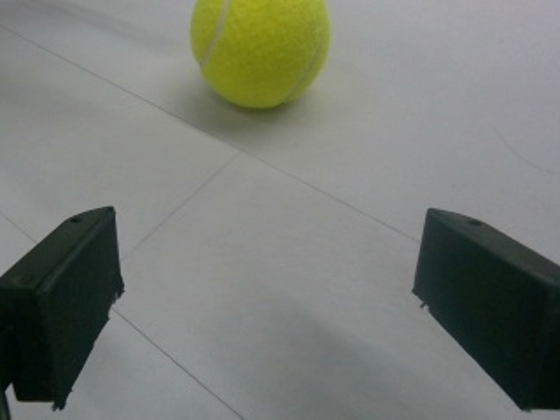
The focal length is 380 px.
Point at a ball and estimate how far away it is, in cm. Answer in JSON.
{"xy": [259, 48], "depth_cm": 15.8}
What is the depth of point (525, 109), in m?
0.207
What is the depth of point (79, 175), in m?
0.172
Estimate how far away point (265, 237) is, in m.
0.153
